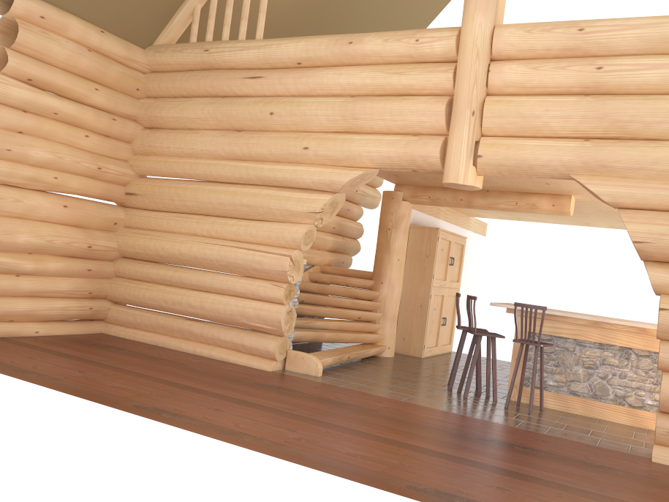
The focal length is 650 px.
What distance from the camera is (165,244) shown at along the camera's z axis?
9.35 m

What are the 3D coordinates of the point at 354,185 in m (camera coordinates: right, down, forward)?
(0.25, -0.84, 8.34)

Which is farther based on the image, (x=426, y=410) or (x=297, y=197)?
(x=297, y=197)

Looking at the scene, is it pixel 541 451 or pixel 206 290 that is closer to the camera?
pixel 541 451

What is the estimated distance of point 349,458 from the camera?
16.7 ft

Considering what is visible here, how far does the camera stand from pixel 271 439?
210 inches

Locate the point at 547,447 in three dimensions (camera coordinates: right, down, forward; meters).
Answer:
(2.07, 1.91, 6.31)

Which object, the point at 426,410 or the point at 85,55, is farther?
the point at 85,55

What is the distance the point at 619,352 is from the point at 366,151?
13.3 ft

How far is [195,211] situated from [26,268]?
2383 mm

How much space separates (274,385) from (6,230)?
13.0 feet

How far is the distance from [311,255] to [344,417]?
530 cm

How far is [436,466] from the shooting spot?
518 centimetres

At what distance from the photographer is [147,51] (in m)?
9.96

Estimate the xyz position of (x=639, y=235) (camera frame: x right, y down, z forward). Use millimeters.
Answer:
(3059, -150, 6549)

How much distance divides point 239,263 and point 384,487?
15.7 ft

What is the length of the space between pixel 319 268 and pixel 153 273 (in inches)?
135

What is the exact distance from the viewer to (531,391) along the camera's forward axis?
792cm

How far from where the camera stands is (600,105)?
270 inches

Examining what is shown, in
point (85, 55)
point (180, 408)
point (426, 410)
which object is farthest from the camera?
point (85, 55)

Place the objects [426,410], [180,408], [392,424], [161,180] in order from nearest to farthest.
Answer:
[180,408] → [392,424] → [426,410] → [161,180]

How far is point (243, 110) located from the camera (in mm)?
8979

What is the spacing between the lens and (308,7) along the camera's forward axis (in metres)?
11.6
